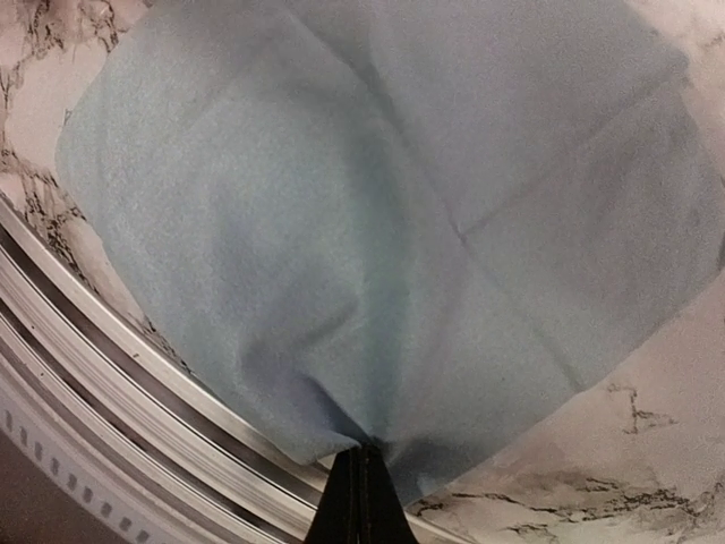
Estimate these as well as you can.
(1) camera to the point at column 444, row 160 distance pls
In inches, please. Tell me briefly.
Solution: It's about 2.8 inches away.
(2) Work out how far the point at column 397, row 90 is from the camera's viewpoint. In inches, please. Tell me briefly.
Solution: Looks like 2.7 inches.
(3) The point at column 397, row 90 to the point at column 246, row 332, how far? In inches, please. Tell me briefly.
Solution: They're about 2.4 inches apart.
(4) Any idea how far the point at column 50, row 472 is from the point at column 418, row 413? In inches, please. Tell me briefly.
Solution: Somewhere around 7.0 inches.
